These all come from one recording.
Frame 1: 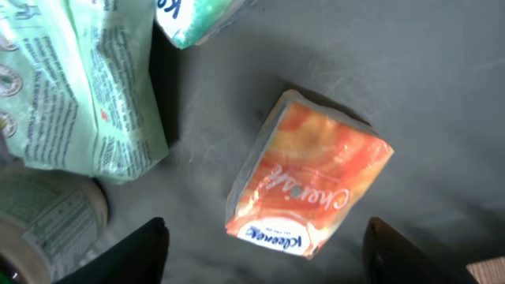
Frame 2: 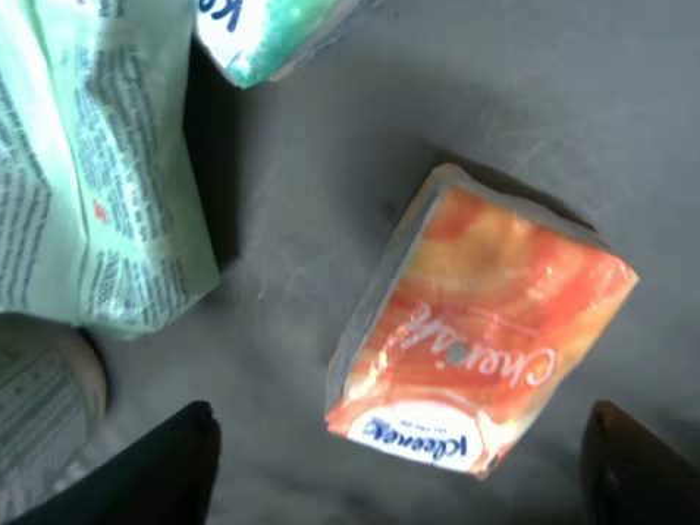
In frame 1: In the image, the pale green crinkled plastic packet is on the left.
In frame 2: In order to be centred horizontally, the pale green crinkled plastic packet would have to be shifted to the right.
